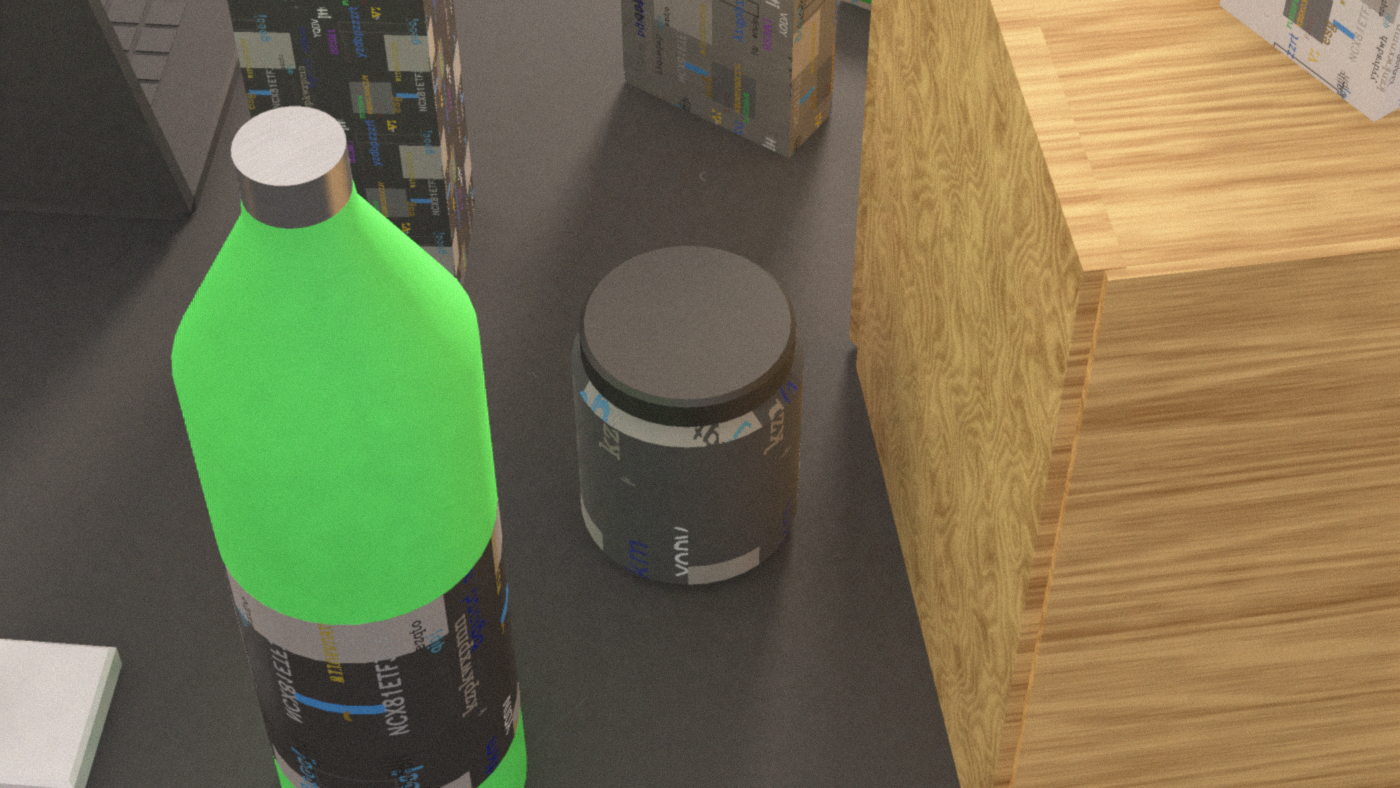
The direct distance between the bottle at pixel 351,479 and the jar at pixel 688,414 works out to 0.196 meters.
For the jar, the width is 0.083 meters.
Lengthwise, the jar comes in at around 0.129 meters.
Of the two, the bottle and the jar, the farther is the jar.
